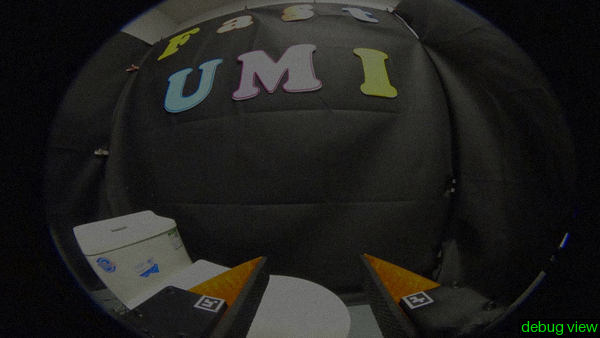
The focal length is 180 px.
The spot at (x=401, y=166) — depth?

0.634m

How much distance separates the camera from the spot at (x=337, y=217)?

0.653m

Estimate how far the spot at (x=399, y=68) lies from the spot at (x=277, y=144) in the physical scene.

0.672m

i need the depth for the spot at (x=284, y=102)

0.668m

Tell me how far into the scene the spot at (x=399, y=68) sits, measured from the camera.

0.625m

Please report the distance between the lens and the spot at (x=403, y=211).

0.635m

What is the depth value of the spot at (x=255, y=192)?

0.672m

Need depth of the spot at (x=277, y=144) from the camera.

0.669m

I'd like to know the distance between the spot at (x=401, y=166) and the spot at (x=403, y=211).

0.211m

